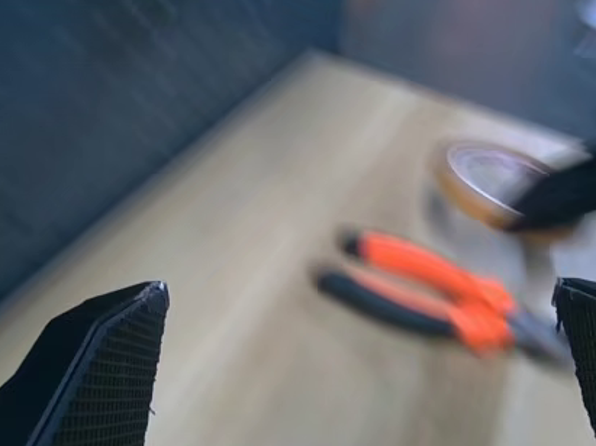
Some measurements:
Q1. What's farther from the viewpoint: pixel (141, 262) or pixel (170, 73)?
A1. pixel (170, 73)

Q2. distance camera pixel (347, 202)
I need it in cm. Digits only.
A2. 39.4

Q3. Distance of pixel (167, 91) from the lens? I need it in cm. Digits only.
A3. 39.3

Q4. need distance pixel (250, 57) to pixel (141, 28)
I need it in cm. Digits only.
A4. 15.6

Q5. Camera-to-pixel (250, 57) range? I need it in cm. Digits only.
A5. 48.9

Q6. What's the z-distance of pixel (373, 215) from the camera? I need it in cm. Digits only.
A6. 38.4

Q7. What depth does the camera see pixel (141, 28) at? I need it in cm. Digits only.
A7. 34.5

